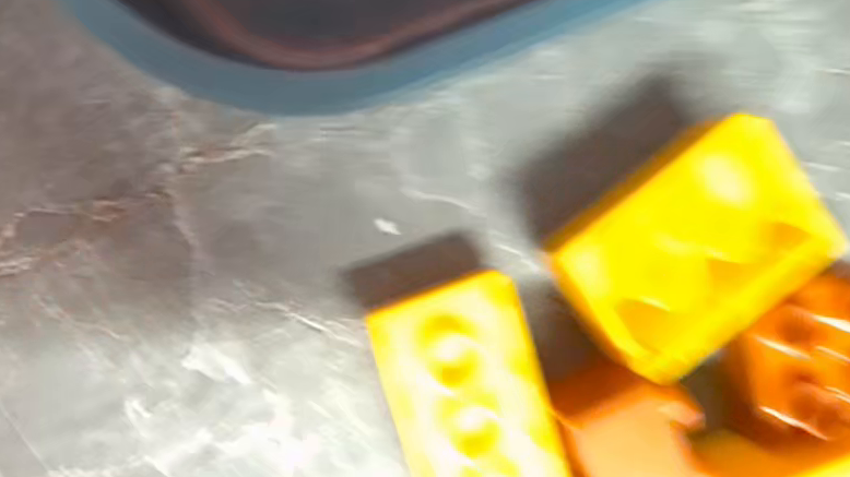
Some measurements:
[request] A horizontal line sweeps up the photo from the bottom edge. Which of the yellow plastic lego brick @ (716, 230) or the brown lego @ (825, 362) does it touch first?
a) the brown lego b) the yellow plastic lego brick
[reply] a
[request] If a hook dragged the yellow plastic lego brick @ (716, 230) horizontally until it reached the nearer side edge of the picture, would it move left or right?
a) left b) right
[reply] b
